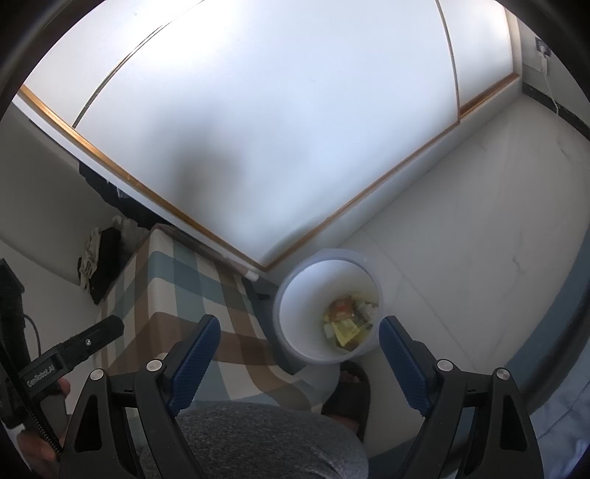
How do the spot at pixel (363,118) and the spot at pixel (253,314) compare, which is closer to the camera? The spot at pixel (363,118).
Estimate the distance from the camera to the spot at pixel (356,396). 421 mm.
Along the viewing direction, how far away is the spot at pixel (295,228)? 533 mm.
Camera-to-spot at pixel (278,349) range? 458 mm.
